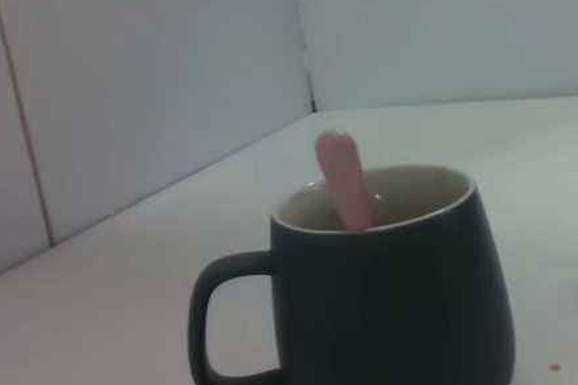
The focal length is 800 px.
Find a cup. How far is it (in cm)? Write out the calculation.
Pixel: (394, 322)
Edges: (193, 295), (507, 295)
Size in the image = 507 - 193 = 314 px
True size: about 11.6 cm
Distance from the camera = focal length * true size / size in the image = 800 * 11.6 / 314 = 29.6 cm
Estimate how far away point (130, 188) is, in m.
0.656
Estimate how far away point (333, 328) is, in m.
0.283
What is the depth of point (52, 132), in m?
0.586
